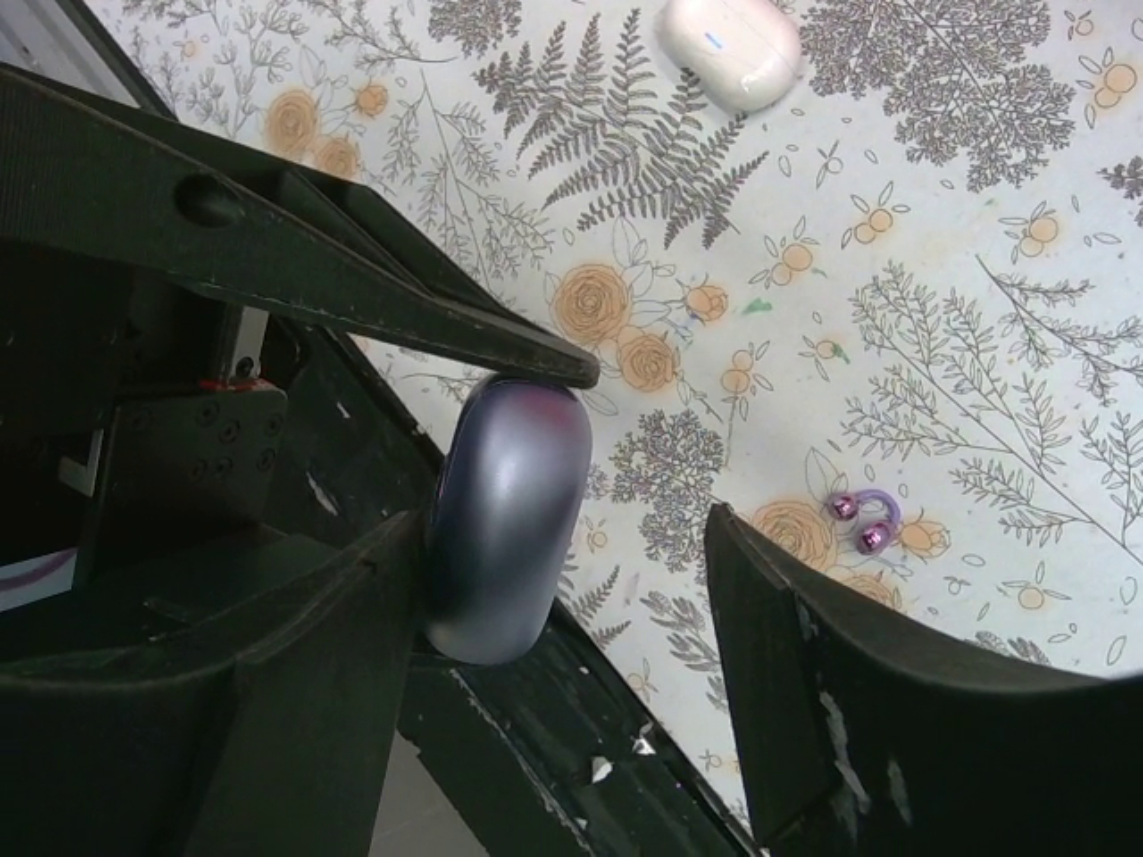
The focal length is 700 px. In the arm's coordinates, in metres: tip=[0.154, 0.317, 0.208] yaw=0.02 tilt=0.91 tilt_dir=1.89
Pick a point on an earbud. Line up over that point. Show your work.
Earbud: pixel (879, 534)
Going straight down, the gripper lands at: (565, 526)
Error right in the image: about 0.069 m
Error up in the image: about -0.024 m
Image right, in the arm's axes = (cos(yaw), sin(yaw)) = (cos(0.02), sin(0.02)) = (1.000, 0.020)
Image up, in the arm's axes = (-sin(yaw), cos(yaw)) = (-0.020, 1.000)
Move = error right * image right + error up * image up = 0.069 * (1.000, 0.020) + (-0.024) * (-0.020, 1.000) = (0.069, -0.023) m
Target = tip + move = (0.154, 0.317) + (0.069, -0.023) = (0.223, 0.294) m
Length of the move = sqrt(0.069^2 + (-0.023)^2) = 0.073 m
Lined up before moving (within 0.02 m)? 0.073 >= 0.02, so no
